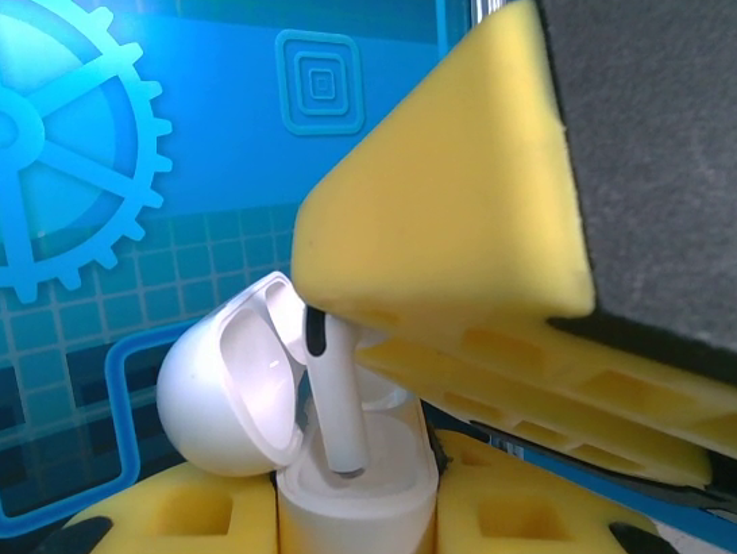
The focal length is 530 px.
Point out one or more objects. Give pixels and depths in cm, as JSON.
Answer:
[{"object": "white charging case", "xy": [354, 508], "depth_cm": 6.1}, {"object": "white earbud", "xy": [338, 400], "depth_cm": 6.7}]

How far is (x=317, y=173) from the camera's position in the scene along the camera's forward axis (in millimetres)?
615

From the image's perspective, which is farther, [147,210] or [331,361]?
[147,210]

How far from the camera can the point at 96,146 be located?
1.530 feet

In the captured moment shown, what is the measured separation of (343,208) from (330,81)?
0.598 meters

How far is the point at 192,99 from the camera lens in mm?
517

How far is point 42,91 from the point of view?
0.437 m

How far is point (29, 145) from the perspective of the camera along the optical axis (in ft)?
1.423

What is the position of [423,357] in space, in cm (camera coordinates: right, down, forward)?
(0.7, 1.1, 7.1)

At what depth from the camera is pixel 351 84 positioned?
0.634 m

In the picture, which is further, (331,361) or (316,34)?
(316,34)

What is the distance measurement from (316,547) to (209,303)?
20.12 inches

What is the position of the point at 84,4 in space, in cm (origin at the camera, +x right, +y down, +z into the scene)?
(-25.2, -24.1, 45.1)

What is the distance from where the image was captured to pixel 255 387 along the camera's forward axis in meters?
0.067

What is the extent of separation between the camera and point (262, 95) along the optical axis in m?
0.564

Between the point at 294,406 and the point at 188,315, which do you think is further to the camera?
the point at 188,315

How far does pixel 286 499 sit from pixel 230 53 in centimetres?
55.7

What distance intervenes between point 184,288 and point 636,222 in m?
0.530
